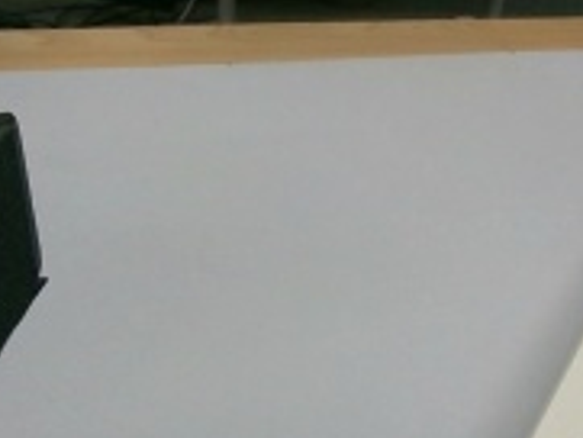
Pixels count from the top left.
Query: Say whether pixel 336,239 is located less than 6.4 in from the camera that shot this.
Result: No
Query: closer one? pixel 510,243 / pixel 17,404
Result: Pixel 17,404
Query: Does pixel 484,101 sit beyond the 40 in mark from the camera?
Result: No
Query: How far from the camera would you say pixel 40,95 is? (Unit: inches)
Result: Roughly 16.2 in
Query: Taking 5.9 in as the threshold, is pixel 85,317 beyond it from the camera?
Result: Yes
